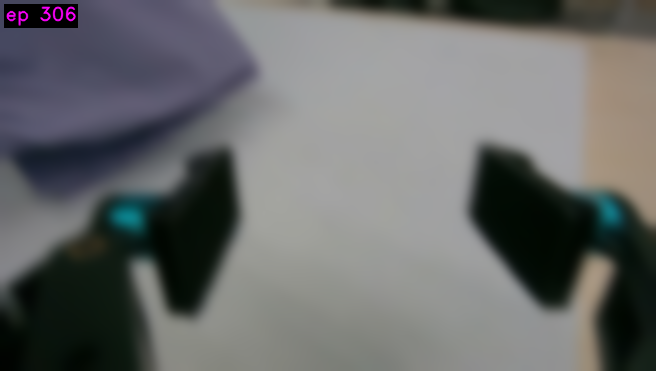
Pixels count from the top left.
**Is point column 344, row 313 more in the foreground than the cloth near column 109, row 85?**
yes

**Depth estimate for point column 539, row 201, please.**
I'd estimate 8.1 centimeters.

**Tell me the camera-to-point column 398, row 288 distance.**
Looks like 17.8 centimeters.

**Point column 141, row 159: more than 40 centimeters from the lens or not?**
no

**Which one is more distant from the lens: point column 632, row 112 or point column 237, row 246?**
Point column 632, row 112 is the farther one.

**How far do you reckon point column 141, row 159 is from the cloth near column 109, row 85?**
About 5.9 centimeters.

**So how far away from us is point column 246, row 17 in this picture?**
It's about 47.0 centimeters away.

